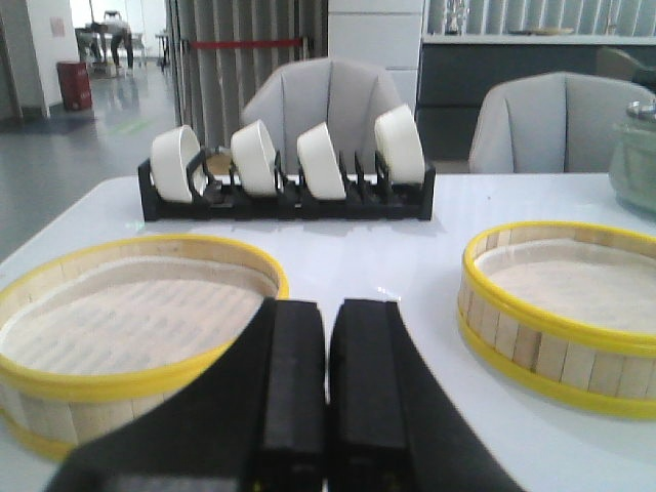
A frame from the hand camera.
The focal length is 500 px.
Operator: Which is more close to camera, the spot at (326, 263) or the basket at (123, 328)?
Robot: The basket at (123, 328).
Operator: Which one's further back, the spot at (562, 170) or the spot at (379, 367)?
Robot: The spot at (562, 170).
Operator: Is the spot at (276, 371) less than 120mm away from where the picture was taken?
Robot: Yes.
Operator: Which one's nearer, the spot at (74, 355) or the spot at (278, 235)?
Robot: The spot at (74, 355).
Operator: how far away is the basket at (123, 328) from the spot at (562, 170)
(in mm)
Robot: Roughly 972mm.
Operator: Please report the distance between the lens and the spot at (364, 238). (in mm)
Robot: Roughly 648mm.
